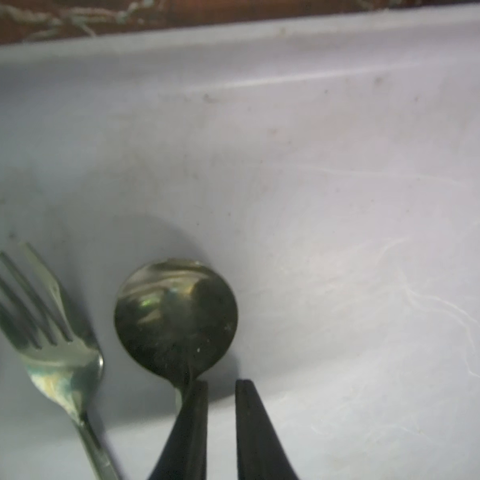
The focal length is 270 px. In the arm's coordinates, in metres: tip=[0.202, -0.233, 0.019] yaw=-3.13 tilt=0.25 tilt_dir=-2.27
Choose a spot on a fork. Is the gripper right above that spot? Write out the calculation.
Fork: pixel (52, 339)
Where the gripper would land: (219, 382)
Offset right in the picture: about -0.053 m
Offset up in the picture: about 0.024 m
Picture right, in the arm's axes = (cos(yaw), sin(yaw)) = (cos(-3.13), sin(-3.13)) = (-1.000, -0.012)
Picture up, in the arm's axes = (-sin(yaw), cos(yaw)) = (0.012, -1.000)
Move = offset right * picture right + offset up * picture up = -0.053 * (-1.000, -0.012) + 0.024 * (0.012, -1.000) = (0.053, -0.023) m
Goal = tip + move = (0.202, -0.233) + (0.053, -0.023) = (0.255, -0.256) m
Length of the move = sqrt(0.053^2 + (-0.023)^2) = 0.058 m
Lined up (within 0.02 m)? 0.058 >= 0.02, so no
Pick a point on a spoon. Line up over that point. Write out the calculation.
Spoon: pixel (175, 307)
Where the gripper would land: (219, 382)
Offset right in the picture: about -0.014 m
Offset up in the picture: about 0.033 m
Picture right, in the arm's axes = (cos(yaw), sin(yaw)) = (cos(-3.13), sin(-3.13)) = (-1.000, -0.012)
Picture up, in the arm's axes = (-sin(yaw), cos(yaw)) = (0.012, -1.000)
Move = offset right * picture right + offset up * picture up = -0.014 * (-1.000, -0.012) + 0.033 * (0.012, -1.000) = (0.014, -0.033) m
Goal = tip + move = (0.202, -0.233) + (0.014, -0.033) = (0.216, -0.266) m
Length of the move = sqrt(0.014^2 + (-0.033)^2) = 0.036 m
Lined up before the move (within 0.02 m)? 0.036 >= 0.02, so no
